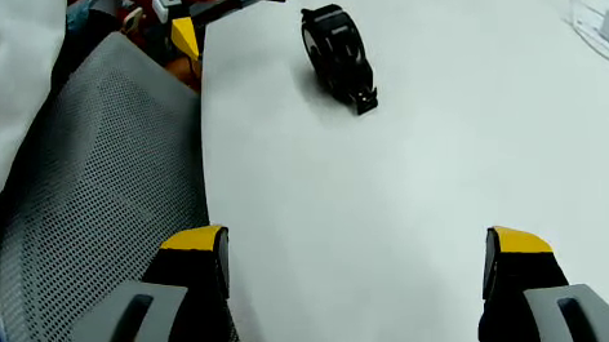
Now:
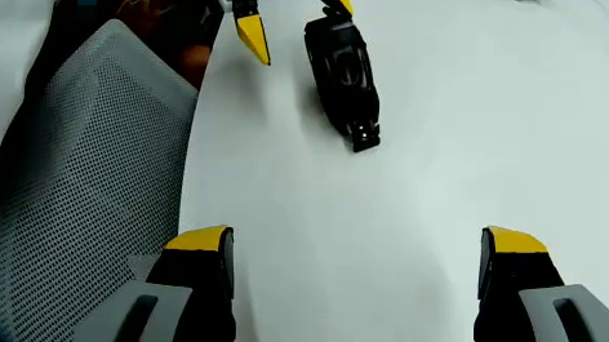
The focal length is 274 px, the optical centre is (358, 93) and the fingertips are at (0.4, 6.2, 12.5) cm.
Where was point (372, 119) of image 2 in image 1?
[368, 86]
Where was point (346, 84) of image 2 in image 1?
[341, 60]
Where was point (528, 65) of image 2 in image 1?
[489, 33]
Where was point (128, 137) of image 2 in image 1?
[140, 141]
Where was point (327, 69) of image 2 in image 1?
[328, 46]
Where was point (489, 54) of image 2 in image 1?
[454, 29]
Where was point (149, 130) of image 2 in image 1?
[158, 133]
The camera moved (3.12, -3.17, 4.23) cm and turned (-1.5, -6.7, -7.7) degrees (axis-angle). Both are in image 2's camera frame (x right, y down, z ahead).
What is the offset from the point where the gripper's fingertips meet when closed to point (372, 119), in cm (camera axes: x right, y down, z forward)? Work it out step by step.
Match in image 1: (368, 86)
Lens distortion: small
With the camera's turn undone = (368, 86) rotated by (1.5, 6.7, 7.7) degrees = (402, 82)
Disparity in y = 82 - 119 = -37 px
Pixels from centre = 82 - 93 = -11 px
Depth = (focal length * move down - pixels from centre * move ahead) / disparity = (274 * (-3.17) - (-11) * 4.23) / (-37) = (-868.58 - (-46.53)) / (-37) = -822.05 / (-37) = 22.2 cm
Right of the camera = (x - centre x) * depth / focal length = (372 - 358) * 22.2 / 274 = 1.1 cm
Down from the camera = (y - centre y) * depth / focal length = (119 - 93) * 22.2 / 274 = 2.1 cm
From the fingertips = (right, down, depth) - fingertips = (1.1, 2.1, 22.2) - (0.4, 6.2, 12.5) = (0.7, -4.1, 9.7) cm
Would the fingertips close on that exact spot? no
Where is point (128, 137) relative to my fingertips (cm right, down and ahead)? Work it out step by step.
Match in image 1: (140, 141)
Lens distortion: too large to triangulate
Depth by eye ≈ 21.1 cm
Right of the camera ≈ -24.3 cm
Down from the camera ≈ 4.7 cm
From the fingertips = (right, down, depth) - fingertips = (-24.3, 4.7, 21.1) - (0.4, 6.2, 12.5) = (-24.7, -1.5, 8.6) cm
Would the fingertips close on that exact spot? no
